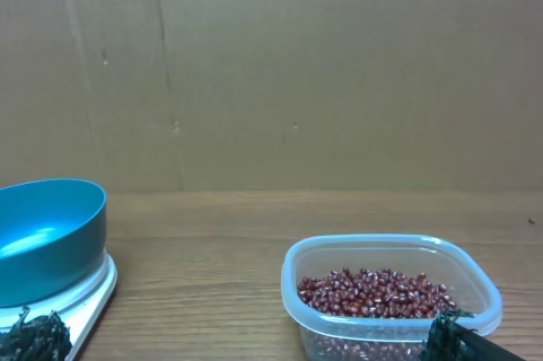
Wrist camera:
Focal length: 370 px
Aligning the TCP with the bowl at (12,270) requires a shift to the left.
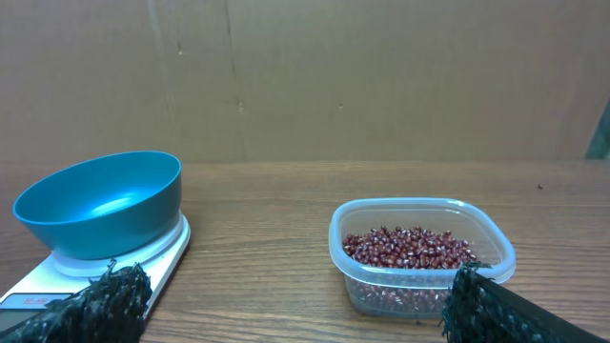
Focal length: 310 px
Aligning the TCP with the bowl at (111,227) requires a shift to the left.
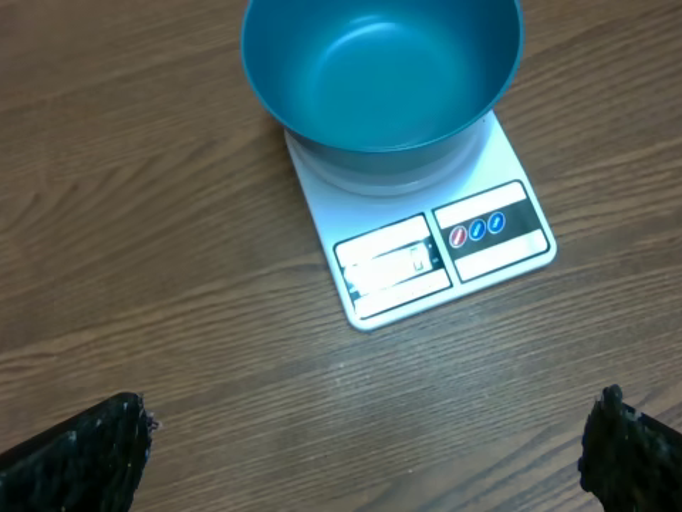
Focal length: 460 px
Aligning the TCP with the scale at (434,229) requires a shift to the right.
